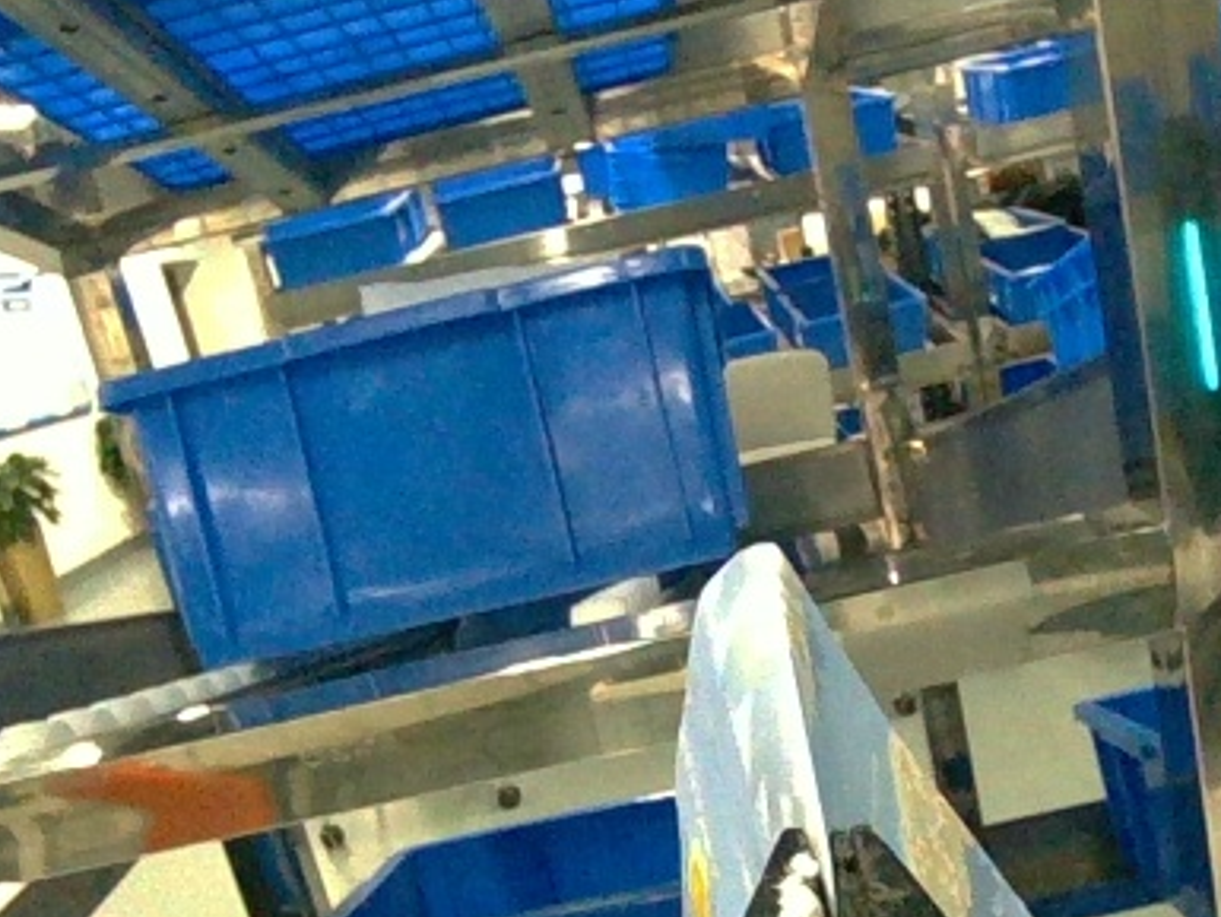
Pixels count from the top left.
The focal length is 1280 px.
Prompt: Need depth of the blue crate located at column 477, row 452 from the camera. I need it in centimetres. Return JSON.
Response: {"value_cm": 72.5}

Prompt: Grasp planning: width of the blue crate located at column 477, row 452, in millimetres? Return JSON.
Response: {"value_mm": 174}

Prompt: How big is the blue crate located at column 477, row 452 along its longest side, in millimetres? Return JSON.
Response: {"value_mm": 338}

